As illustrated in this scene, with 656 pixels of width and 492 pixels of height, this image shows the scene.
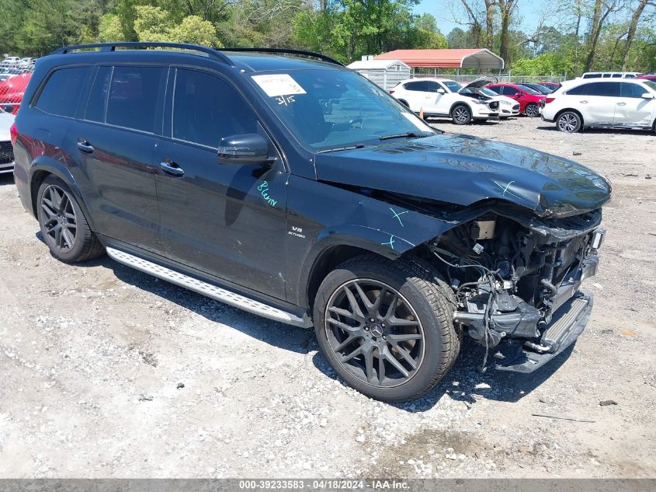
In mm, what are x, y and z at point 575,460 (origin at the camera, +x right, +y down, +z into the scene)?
(1304, 1128, 3072)

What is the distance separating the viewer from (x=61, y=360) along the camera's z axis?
13.2ft

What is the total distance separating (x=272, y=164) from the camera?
12.0 feet

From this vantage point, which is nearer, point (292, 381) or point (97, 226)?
point (292, 381)

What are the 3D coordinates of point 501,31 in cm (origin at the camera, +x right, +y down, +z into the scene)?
(1631, -2019, 5500)

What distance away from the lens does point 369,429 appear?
131 inches

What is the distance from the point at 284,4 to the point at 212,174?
5645 cm

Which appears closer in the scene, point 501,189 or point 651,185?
point 501,189

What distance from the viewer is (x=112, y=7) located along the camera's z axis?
7994 cm

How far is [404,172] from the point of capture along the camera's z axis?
3203 mm

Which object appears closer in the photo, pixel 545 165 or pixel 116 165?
pixel 545 165

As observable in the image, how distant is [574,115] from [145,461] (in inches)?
760

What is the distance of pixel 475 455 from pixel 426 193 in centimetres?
142

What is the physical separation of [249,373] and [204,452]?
32.8 inches

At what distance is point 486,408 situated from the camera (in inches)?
140

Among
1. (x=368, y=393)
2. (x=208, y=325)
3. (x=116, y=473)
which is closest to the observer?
(x=116, y=473)

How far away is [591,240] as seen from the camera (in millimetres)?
3885

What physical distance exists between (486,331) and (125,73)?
3501mm

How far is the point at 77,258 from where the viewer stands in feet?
18.3

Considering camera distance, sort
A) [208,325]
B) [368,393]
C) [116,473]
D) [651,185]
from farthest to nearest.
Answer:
[651,185] → [208,325] → [368,393] → [116,473]

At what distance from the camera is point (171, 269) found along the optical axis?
4.59 m

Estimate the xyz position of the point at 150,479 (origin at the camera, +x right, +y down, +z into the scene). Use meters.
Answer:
(-0.88, 1.17, 2.92)

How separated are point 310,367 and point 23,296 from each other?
278 cm
